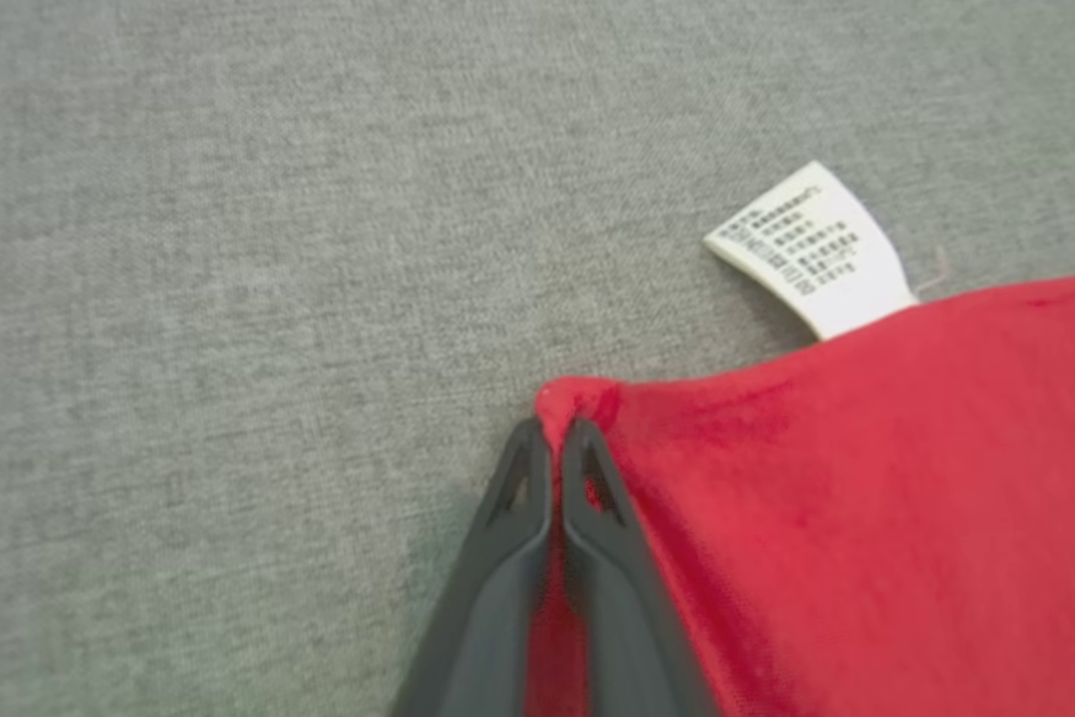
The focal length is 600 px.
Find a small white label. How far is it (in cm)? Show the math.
Pixel: (807, 242)
Edge pixels: (763, 196), (859, 326)
Span in pixels = sqrt((859 - 763)^2 + (326 - 196)^2) = 162 px
Physical span ≈ 3.0 cm
Distance = focal length * physical span / span in pixels = 600 * 3.0 / 162 = 11.1 cm
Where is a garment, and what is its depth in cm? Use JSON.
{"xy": [982, 507], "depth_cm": 10.0}
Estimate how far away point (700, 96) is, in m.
0.118
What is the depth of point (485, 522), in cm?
8.0
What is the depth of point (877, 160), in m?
0.118
